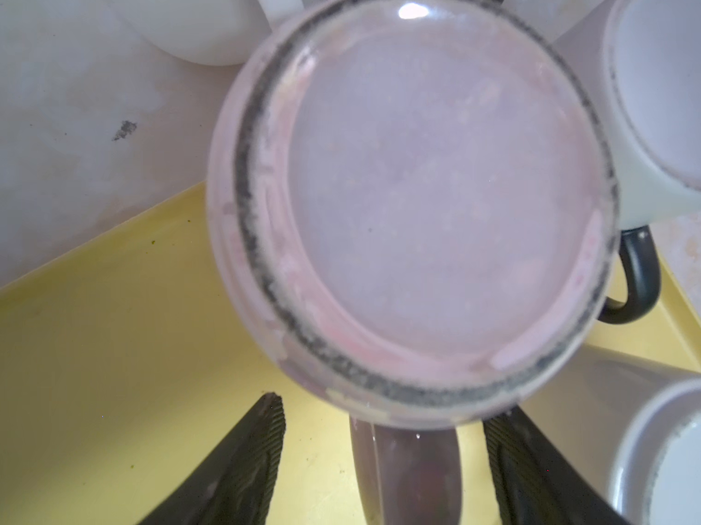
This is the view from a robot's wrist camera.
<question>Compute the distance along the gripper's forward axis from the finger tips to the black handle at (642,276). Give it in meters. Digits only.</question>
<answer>0.044</answer>
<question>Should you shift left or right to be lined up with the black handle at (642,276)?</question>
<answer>right</answer>
